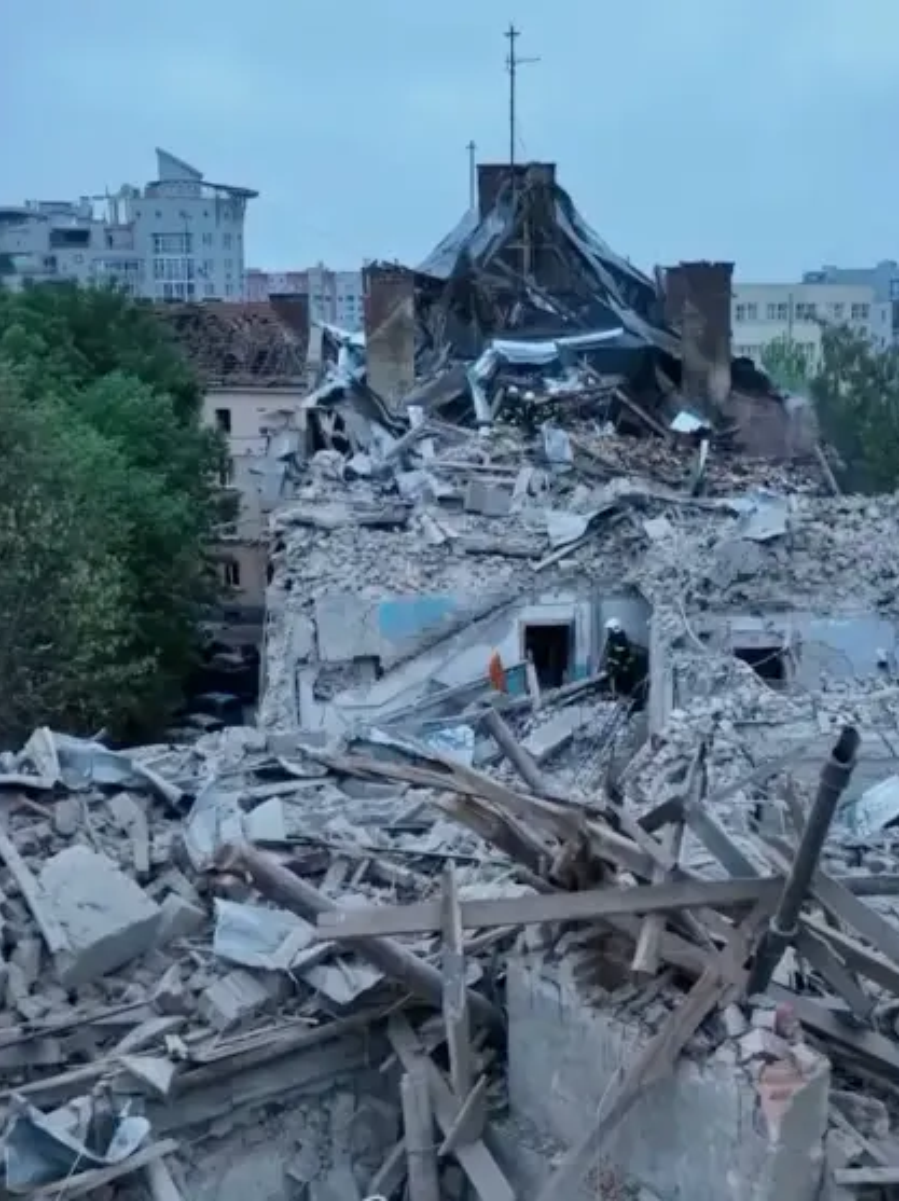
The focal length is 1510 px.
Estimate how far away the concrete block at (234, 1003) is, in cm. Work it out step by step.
Edge pixels: (208, 1024), (265, 981)
True size ≈ 31.2 cm
Apparent size = √((265 - 208)² + (1024 - 981)²) = 71 px
Distance from the camera = focal length × true size / apparent size = 1510 × 31.2 / 71 = 663.5 cm
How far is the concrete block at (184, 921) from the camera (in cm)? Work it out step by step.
Edge pixels: (159, 918), (212, 918)
True size ≈ 24.7 cm
Apparent size = 212 - 159 = 53 px
Distance from the camera = focal length × true size / apparent size = 1510 × 24.7 / 53 = 703.7 cm
